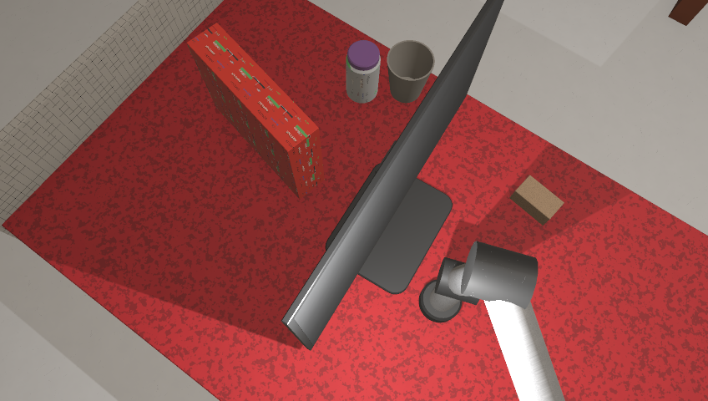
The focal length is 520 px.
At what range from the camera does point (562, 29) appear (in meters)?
2.00

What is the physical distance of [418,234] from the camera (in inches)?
38.28

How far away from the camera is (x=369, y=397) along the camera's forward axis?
2.898 feet

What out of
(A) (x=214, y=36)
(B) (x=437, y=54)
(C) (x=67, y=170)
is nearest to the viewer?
(A) (x=214, y=36)

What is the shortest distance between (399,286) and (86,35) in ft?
5.52

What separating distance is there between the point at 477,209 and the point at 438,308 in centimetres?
22.4

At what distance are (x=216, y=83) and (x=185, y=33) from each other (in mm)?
298

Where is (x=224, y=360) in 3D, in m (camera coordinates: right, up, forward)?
(-0.223, -0.275, 0.901)

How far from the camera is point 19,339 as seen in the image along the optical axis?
158.3 cm

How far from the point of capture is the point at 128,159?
1.03m

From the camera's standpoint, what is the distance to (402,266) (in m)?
0.95

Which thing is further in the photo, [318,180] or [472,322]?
[318,180]

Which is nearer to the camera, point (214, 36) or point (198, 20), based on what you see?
point (214, 36)

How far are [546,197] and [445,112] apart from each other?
30.4cm

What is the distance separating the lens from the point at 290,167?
871mm

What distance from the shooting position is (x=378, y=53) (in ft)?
3.17

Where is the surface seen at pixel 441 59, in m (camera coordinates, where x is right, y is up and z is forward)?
(0.324, 0.522, 1.943)

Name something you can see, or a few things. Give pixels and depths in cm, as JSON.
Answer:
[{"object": "cup", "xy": [409, 67], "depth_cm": 107.1}, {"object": "monitor", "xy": [386, 197], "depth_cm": 68.5}, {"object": "box", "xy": [536, 200], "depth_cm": 96.7}]
